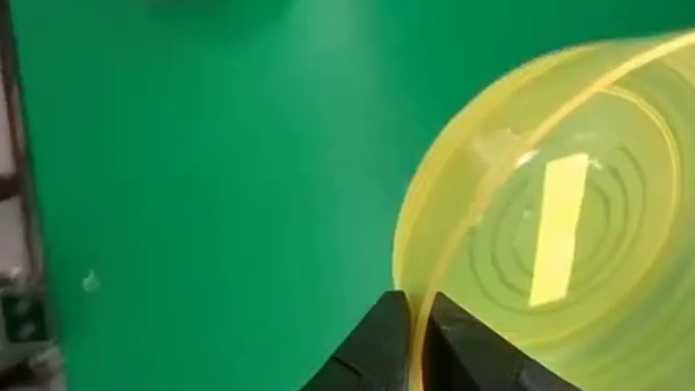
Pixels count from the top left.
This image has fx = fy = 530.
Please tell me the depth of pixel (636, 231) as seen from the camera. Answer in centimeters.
Roughly 15.8 centimeters
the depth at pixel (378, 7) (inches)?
Roughly 16.4 inches
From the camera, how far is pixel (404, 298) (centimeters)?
Roughly 10.0 centimeters
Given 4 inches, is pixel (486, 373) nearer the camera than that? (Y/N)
Y
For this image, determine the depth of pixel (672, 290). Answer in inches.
Roughly 6.3 inches
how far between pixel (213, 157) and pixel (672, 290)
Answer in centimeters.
Roughly 33.9 centimeters
